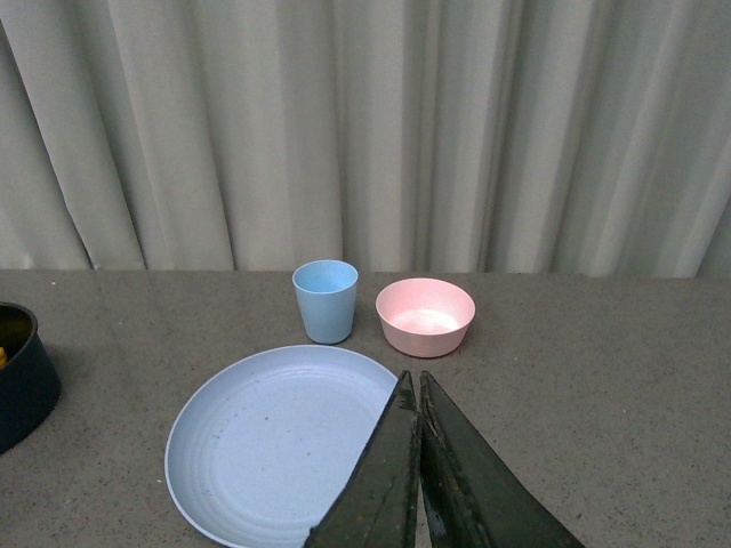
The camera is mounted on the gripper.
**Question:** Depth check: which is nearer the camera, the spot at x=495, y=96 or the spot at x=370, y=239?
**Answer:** The spot at x=495, y=96 is closer.

